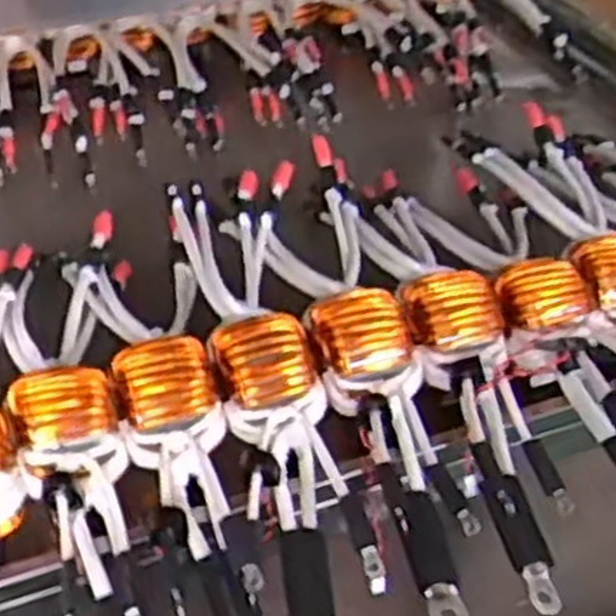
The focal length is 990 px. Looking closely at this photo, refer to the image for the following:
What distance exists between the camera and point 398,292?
73.0cm

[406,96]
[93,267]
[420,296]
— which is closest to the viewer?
[420,296]

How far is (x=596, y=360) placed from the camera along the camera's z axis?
0.690 meters

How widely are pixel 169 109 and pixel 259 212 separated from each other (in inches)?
9.37

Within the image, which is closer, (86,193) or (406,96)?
(86,193)

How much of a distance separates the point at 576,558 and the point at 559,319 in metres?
0.568

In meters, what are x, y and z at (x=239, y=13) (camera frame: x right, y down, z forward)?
(-0.077, -0.329, 1.127)

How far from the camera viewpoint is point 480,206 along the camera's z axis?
0.890 metres

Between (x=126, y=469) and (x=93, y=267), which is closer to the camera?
(x=126, y=469)

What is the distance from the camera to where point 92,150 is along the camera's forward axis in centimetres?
99.5

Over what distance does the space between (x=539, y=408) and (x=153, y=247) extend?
1.299 ft

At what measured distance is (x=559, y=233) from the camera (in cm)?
82.1

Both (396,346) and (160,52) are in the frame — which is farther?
(160,52)

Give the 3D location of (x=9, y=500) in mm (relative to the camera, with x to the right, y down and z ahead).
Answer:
(-184, 119, 603)

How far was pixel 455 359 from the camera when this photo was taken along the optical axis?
2.272 feet

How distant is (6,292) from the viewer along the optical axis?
74.2 centimetres

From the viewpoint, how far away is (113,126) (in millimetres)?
1002

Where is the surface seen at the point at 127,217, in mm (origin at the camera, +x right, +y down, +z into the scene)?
(-178, -88, 980)

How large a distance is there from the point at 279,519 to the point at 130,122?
0.520m

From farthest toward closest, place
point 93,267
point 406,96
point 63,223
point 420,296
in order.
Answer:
point 406,96 > point 63,223 > point 93,267 > point 420,296

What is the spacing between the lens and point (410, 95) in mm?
1079

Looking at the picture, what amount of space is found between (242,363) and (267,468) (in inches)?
3.08

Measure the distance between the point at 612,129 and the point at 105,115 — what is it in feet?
1.730
